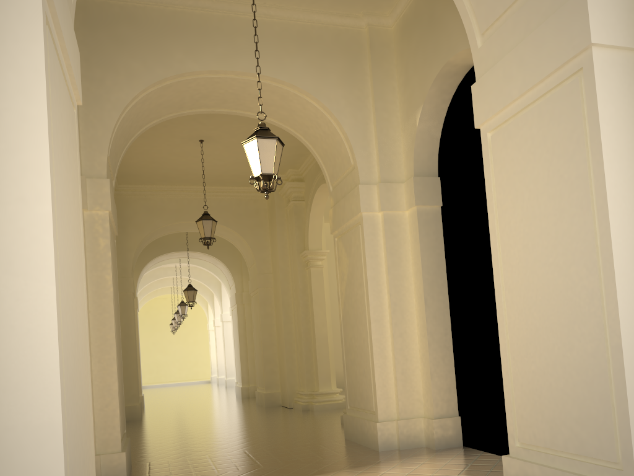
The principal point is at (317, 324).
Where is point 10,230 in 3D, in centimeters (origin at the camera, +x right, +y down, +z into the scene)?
(-155, -48, 273)

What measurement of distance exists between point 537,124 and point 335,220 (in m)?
5.00

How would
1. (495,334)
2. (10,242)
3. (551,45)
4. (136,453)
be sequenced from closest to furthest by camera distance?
(10,242) → (551,45) → (495,334) → (136,453)

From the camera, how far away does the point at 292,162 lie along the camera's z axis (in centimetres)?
1439

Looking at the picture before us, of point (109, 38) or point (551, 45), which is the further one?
point (109, 38)

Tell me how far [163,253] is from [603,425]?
59.3 feet

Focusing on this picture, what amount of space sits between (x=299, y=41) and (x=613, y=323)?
644 centimetres

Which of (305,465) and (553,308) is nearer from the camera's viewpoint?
(553,308)

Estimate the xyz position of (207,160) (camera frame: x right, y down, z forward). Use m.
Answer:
(-2.81, -4.18, 13.86)

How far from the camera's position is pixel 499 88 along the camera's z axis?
4.87 m

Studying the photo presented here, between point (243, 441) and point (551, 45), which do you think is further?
point (243, 441)

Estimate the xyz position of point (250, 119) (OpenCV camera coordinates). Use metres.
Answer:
(-1.43, -4.40, 11.62)

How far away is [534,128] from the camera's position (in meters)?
4.53

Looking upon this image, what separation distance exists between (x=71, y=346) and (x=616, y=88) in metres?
4.15

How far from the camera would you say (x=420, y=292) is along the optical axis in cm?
807

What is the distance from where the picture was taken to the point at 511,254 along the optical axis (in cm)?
491

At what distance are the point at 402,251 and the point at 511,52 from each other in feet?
12.4

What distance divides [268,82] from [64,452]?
22.6ft

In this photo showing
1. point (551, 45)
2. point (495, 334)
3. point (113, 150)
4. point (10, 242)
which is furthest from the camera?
point (113, 150)

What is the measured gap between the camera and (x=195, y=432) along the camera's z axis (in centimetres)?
1155

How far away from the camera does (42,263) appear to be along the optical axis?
2.76 m

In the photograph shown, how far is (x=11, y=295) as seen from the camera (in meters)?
2.71

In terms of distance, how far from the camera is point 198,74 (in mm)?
7740
